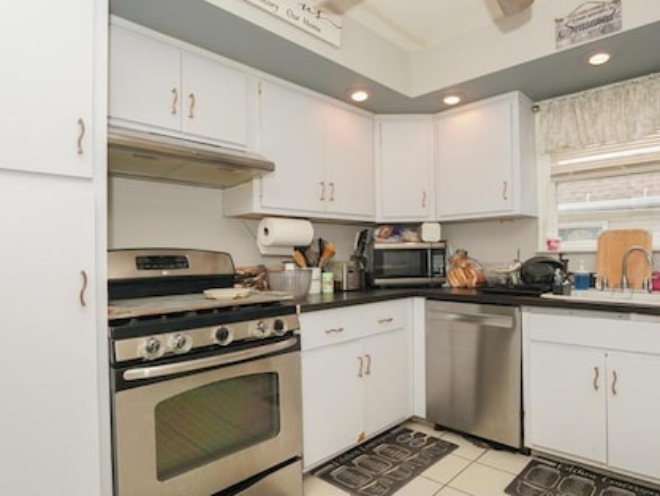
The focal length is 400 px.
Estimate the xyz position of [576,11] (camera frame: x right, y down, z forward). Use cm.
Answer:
(128, -121, 196)

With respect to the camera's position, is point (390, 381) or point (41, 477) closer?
point (41, 477)

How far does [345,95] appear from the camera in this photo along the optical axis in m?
2.71

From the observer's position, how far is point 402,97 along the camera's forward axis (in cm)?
271

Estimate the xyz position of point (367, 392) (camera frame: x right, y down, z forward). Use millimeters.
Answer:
(233, 833, 2316)

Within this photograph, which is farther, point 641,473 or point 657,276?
point 657,276

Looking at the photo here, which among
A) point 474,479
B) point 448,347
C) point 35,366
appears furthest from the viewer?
point 448,347

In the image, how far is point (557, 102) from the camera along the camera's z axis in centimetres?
262

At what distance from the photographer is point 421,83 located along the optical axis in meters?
2.66

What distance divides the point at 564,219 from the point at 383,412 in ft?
5.82

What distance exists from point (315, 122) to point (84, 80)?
4.56 ft

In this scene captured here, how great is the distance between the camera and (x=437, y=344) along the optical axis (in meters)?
2.50

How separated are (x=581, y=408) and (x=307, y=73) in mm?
2350

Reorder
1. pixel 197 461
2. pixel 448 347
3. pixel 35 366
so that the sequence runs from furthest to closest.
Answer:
pixel 448 347, pixel 197 461, pixel 35 366

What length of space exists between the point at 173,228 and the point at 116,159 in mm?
533

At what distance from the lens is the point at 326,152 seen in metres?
2.68

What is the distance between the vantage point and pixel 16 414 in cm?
133

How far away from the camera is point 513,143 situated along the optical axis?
8.49 ft

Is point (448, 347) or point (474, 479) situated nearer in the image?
point (474, 479)

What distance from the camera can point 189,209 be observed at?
2413 millimetres

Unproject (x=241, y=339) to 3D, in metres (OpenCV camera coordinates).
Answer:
(-0.36, 0.39, 1.74)

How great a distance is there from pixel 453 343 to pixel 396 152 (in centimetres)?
144

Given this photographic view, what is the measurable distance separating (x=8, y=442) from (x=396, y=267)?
7.05 feet
